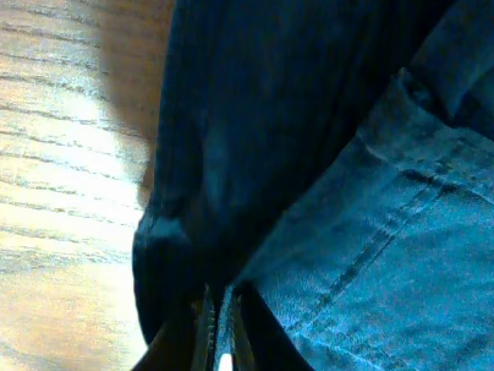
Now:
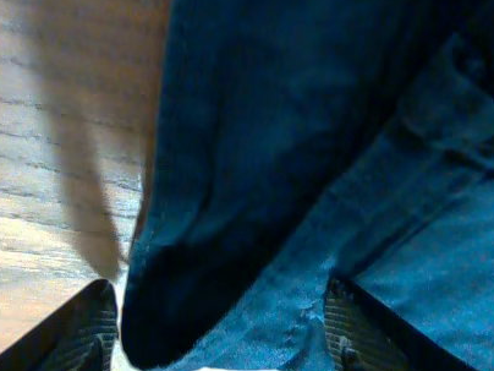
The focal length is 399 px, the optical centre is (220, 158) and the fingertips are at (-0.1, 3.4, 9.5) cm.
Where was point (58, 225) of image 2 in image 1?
[94, 218]
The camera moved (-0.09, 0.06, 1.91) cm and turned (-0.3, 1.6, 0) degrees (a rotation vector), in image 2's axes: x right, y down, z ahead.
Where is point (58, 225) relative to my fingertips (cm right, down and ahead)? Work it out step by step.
In image 1: (94, 218)
Lens distortion: small
With the camera's turn undone = (94, 218) rotated by (0.3, -1.6, 0) degrees = (82, 216)
Shift in x = 82 − 58 = 24 px
Pixels from centre = 82 − 220 = -138 px
Depth = (focal length × move right − pixels from centre × move ahead) ÷ shift = (399 × (-0.09) − (-138) × 1.91) ÷ 24 = (-35.91 − (-263.58)) ÷ 24 = 227.67 ÷ 24 = 9.5 cm
Right of the camera = (x − centre x) × depth ÷ focal length = (58 − 220) × 9.5 ÷ 399 = -3.9 cm
Down from the camera = (y − centre y) × depth ÷ focal length = (225 − 158) × 9.5 ÷ 399 = 1.6 cm
From the fingertips = (right, down, depth) − fingertips = (-3.9, 1.6, 9.5) − (-0.1, 3.4, 9.5) = (-3.8, -1.8, 0.0) cm
Is that point where the fingertips would close? maybe
